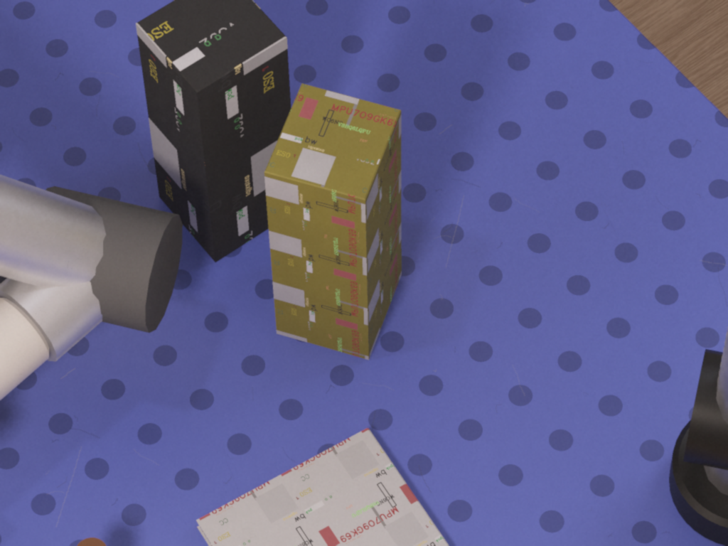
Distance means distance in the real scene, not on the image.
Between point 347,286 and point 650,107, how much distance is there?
32.0cm

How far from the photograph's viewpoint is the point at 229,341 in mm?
2041

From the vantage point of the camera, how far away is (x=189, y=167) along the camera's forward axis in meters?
2.00

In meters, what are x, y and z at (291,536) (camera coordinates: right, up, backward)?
(-0.049, -0.178, -1.949)

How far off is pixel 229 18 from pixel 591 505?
0.41 metres

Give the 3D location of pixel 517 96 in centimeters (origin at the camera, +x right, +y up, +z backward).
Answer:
(11.4, 13.2, -214.7)

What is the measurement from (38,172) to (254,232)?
0.17 m

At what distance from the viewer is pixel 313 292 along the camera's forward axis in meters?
1.98

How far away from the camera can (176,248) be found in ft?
6.37

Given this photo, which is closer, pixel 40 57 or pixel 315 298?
pixel 315 298

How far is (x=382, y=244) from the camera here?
1.96 metres

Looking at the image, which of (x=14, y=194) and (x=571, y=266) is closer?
(x=14, y=194)

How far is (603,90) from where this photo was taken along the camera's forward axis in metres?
2.15

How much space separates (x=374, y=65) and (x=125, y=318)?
14.23 inches

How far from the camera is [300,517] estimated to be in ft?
6.42

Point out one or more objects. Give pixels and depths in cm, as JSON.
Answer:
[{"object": "box", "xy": [335, 220], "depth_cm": 188.5}]

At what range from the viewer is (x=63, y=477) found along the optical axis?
1987 millimetres

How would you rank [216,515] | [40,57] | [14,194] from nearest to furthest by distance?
[14,194]
[216,515]
[40,57]
